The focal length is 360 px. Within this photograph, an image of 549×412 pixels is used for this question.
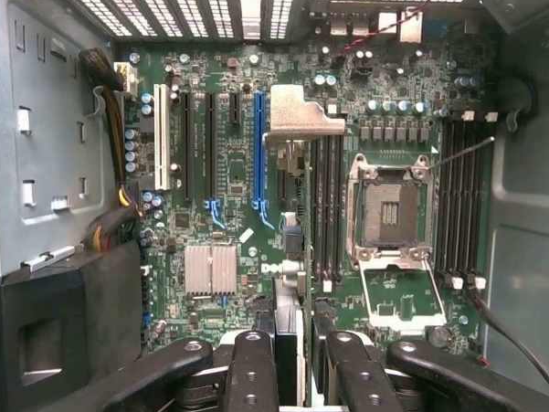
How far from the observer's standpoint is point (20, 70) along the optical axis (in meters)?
0.183

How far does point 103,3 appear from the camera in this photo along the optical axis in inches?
8.98

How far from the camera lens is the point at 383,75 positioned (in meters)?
0.309

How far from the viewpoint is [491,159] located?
0.321m

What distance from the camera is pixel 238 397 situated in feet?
0.245

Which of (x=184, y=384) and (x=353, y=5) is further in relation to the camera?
(x=353, y=5)

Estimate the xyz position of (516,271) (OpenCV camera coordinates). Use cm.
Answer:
(19.7, 5.4, 29.2)

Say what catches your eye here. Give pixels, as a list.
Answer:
- gpu (297, 119)

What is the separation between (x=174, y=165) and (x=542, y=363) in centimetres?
31.0

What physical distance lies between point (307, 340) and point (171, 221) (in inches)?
8.46

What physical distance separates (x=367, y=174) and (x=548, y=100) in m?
0.140

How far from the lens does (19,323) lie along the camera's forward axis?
0.566ft

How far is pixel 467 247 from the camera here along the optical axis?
325mm

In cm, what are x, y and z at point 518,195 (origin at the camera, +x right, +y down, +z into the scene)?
(20.0, -0.9, 29.4)

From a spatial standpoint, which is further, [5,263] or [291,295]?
[5,263]

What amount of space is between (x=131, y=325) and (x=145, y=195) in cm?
10.5

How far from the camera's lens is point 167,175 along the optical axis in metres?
0.299

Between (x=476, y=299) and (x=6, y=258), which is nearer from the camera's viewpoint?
(x=6, y=258)
